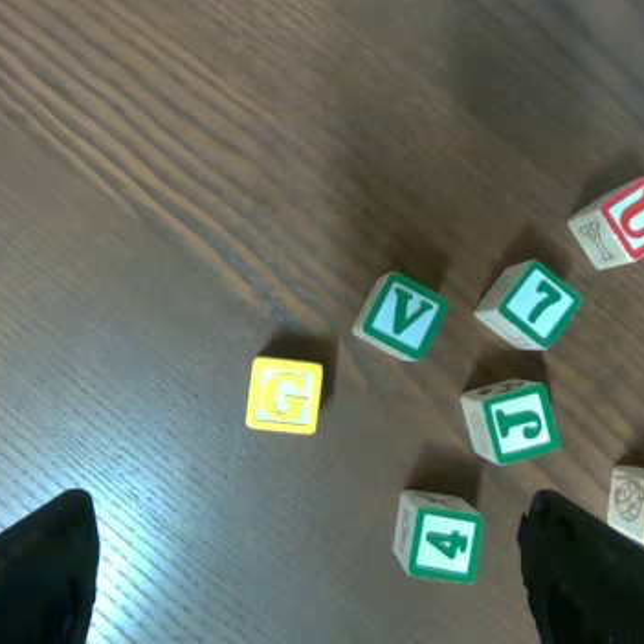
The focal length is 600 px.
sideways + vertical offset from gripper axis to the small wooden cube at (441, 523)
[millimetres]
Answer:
To center the small wooden cube at (441, 523) on the tool axis, the gripper moves 59 millimetres to the right and 121 millimetres down.
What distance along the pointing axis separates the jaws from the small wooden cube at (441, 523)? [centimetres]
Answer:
About 11.9 centimetres.
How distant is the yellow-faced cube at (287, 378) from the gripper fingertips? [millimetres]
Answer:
Distance is 159 millimetres.
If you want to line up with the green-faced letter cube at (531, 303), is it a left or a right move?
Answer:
For the green-faced letter cube at (531, 303), it's right.
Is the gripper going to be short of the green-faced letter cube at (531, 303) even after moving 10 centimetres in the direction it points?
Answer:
yep
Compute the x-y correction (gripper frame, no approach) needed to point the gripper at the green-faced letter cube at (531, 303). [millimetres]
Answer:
The gripper should go 100 millimetres to the right and 39 millimetres down.
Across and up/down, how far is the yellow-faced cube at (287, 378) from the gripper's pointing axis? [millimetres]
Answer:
The alignment correction needed for the yellow-faced cube at (287, 378) in the gripper's frame is 7 millimetres to the left and 64 millimetres down.
